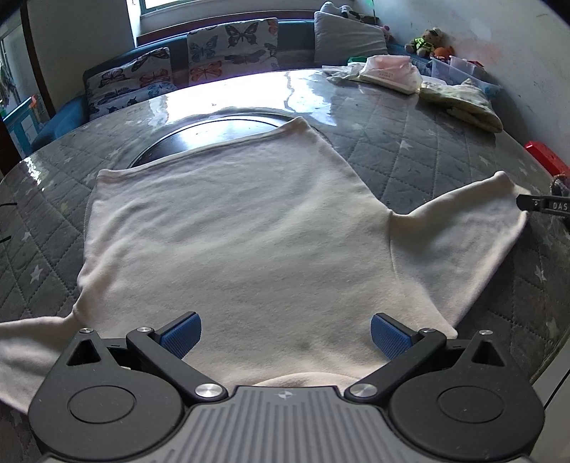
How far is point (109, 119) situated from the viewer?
430 millimetres

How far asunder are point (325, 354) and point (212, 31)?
189.0 centimetres

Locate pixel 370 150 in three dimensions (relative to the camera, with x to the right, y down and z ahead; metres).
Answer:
(0.104, -0.123, 0.300)

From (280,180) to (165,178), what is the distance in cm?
13.5

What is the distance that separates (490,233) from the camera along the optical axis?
210mm

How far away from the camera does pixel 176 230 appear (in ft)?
0.741

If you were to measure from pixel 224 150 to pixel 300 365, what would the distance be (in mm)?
259

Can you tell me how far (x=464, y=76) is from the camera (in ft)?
3.289

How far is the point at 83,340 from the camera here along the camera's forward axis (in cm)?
7.3

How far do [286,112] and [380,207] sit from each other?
0.808 ft

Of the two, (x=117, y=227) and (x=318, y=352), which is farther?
(x=117, y=227)

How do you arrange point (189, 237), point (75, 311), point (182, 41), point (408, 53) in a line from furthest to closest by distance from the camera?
point (408, 53)
point (182, 41)
point (189, 237)
point (75, 311)

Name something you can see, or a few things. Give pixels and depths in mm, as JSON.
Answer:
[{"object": "grey quilted table", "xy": [420, 142], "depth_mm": 320}, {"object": "dark round inset", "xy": [214, 131], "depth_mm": 343}]

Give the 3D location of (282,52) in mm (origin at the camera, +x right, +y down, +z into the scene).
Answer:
(-27, -1404, 1499)

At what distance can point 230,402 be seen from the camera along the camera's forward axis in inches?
2.18

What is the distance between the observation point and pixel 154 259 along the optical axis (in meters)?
0.205

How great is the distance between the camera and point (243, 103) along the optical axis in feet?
1.314

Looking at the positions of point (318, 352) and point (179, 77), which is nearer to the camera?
point (318, 352)
